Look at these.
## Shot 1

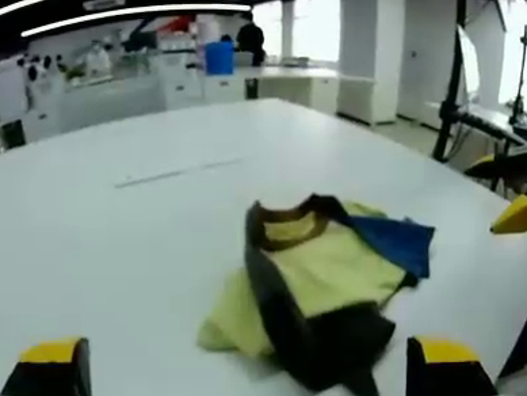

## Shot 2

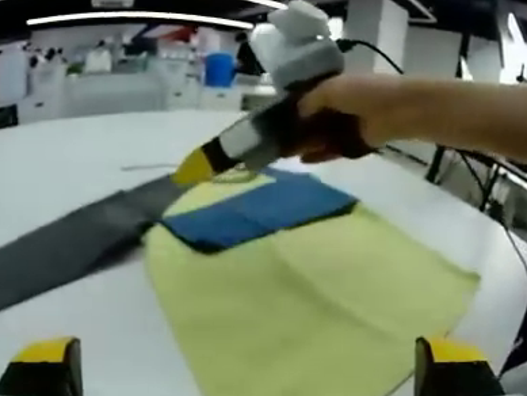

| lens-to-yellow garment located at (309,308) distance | 24cm. |
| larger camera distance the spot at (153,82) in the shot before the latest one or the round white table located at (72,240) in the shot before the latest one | The spot at (153,82) in the shot before the latest one. |
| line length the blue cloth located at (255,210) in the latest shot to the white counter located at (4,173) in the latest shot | 52cm. |
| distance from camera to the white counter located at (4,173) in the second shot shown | 41cm. |
